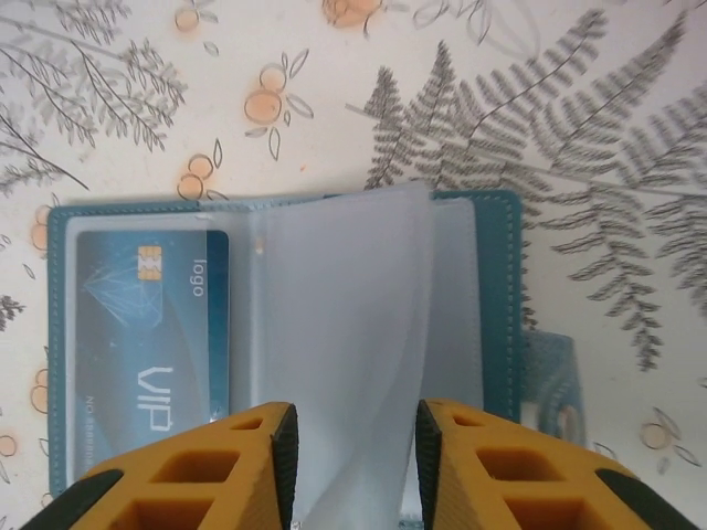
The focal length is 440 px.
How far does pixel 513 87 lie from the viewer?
0.430ft

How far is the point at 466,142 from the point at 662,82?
0.187ft

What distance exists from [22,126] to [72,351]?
0.284 feet

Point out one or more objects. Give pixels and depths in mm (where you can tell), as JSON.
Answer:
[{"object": "blue VIP card", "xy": [145, 332], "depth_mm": 143}, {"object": "cloudy clear sleeve", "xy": [344, 287]}, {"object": "floral table", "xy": [552, 110], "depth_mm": 129}, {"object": "card holder", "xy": [458, 320], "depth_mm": 129}]

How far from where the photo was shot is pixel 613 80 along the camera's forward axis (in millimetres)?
126

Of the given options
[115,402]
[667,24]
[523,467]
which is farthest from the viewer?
[115,402]

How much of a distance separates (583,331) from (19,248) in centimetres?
19.8

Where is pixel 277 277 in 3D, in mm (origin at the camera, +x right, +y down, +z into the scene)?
(-24, 4, 136)

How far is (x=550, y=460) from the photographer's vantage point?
66mm

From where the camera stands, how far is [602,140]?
12.7cm

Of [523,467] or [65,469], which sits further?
[65,469]

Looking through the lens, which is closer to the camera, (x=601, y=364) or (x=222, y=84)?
(x=601, y=364)

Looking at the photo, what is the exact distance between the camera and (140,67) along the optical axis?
15.3 cm

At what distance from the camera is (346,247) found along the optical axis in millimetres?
128

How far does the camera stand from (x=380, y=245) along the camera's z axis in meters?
0.126

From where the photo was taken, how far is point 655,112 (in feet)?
0.408

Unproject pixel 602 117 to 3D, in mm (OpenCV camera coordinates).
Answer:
(73, -43, 127)
